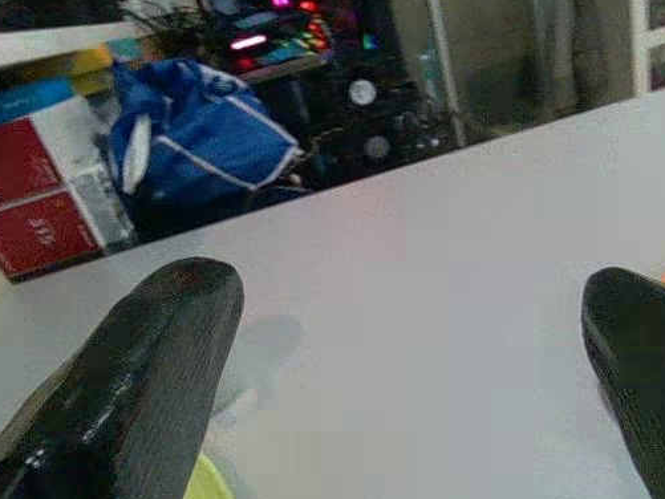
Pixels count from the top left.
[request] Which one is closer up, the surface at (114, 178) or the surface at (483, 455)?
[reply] surface at (483, 455)
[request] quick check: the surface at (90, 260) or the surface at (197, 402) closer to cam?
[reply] surface at (197, 402)
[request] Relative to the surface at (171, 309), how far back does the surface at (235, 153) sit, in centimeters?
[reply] 76.1
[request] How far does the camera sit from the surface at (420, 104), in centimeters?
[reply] 88.3
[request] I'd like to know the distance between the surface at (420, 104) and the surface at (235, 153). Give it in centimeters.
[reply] 30.8
